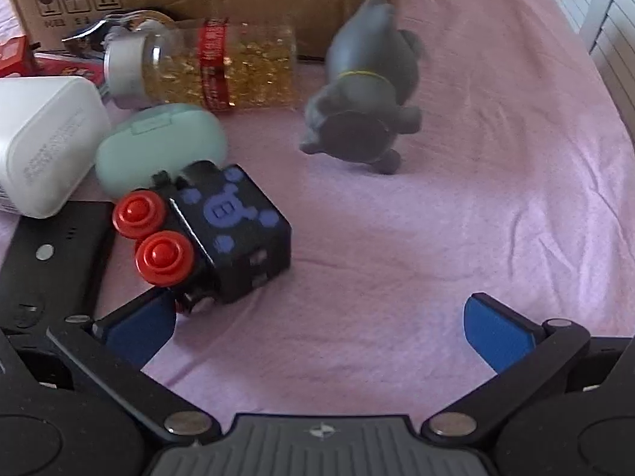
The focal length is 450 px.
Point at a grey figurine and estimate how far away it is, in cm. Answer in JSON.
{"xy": [355, 118], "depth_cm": 16.9}
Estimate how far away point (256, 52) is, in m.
0.191
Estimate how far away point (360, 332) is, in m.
0.149
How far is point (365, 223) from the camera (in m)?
0.177
